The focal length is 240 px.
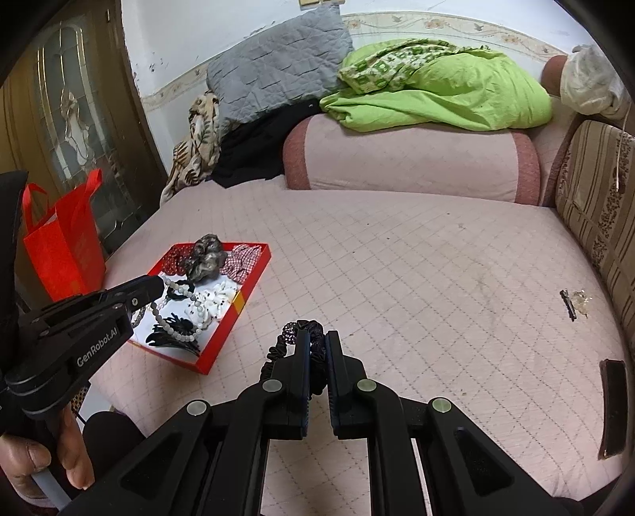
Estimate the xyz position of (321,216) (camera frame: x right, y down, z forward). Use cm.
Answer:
(1.9, -13.2, 55.1)

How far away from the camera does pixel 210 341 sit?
0.983 feet

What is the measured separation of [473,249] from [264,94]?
31.33 inches

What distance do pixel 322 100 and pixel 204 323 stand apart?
0.741m

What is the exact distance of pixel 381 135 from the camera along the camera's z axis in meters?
0.564

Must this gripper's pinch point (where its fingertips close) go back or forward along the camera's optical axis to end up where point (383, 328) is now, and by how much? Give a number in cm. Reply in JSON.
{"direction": "forward", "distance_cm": 18.4}

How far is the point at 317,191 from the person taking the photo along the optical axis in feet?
2.189

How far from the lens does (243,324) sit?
354 mm

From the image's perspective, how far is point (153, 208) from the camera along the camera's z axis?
44.25 inches

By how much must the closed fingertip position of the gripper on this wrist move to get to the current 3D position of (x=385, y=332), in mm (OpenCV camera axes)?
(95, 41, 178)

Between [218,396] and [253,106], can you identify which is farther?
[253,106]

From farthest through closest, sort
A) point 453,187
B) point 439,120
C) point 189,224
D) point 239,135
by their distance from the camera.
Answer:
point 239,135
point 189,224
point 453,187
point 439,120

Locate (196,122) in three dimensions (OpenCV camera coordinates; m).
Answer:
(-0.473, -0.609, 0.765)

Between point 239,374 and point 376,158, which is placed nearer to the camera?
point 239,374

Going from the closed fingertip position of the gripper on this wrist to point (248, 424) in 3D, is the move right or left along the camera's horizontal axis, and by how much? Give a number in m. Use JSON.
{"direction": "left", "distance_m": 0.019}

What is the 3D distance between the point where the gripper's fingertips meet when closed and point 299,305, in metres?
0.238

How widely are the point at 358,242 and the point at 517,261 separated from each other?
0.321m

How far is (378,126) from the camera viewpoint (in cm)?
54.4

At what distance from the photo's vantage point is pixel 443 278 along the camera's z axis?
0.354 meters

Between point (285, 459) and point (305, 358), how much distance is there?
0.199m

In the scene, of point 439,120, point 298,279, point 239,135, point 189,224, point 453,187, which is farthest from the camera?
point 239,135

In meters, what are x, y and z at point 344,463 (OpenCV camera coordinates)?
(0.032, 0.193, 0.191)

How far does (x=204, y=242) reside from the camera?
420 mm

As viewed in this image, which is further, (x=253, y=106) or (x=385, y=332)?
(x=253, y=106)

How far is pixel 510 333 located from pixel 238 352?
1.261 feet

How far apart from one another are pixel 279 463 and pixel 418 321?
0.251m

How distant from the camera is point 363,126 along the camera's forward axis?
55.0cm
